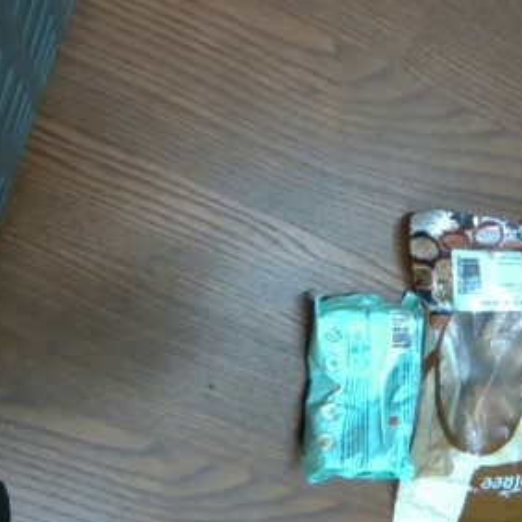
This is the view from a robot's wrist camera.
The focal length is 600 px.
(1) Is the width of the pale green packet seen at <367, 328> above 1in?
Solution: yep
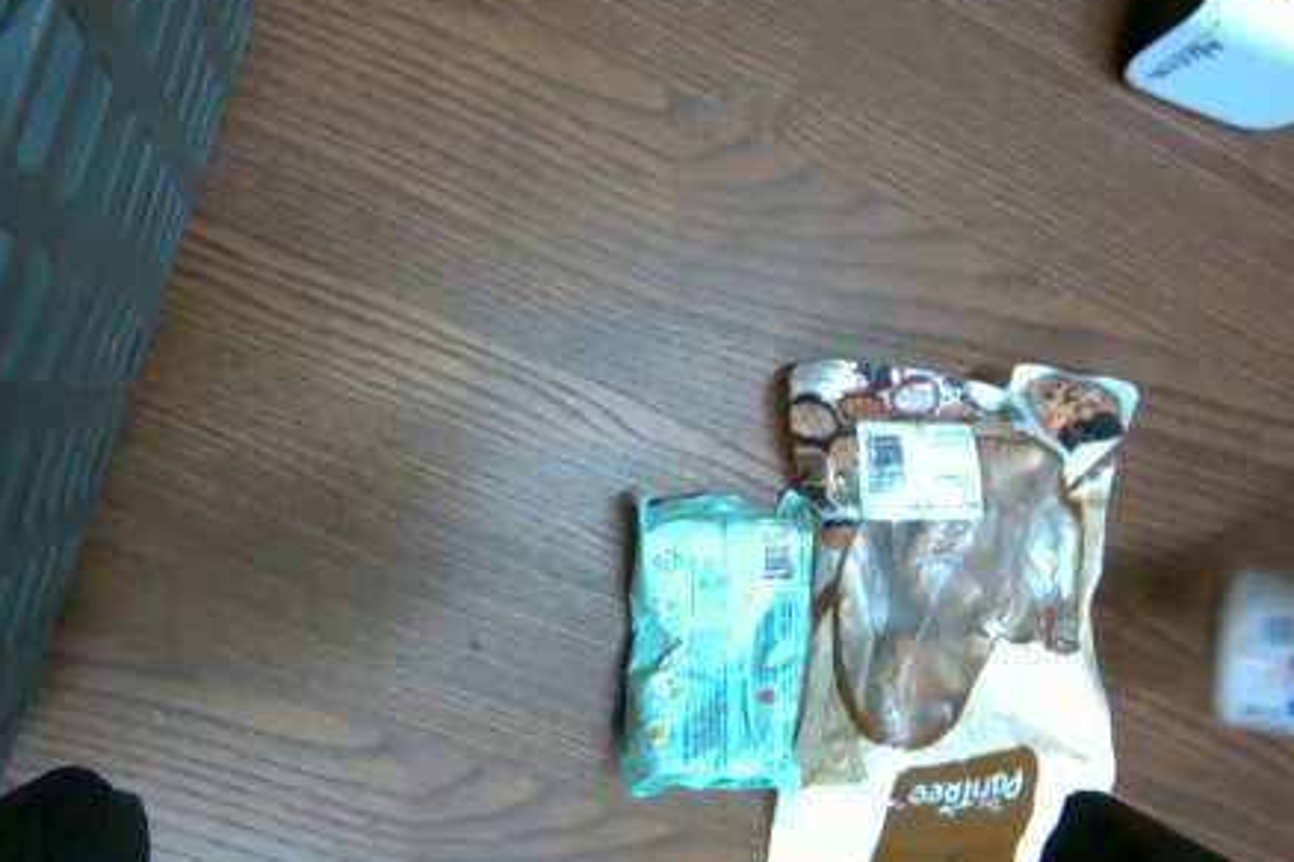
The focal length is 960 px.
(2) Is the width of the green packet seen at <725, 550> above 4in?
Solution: nope
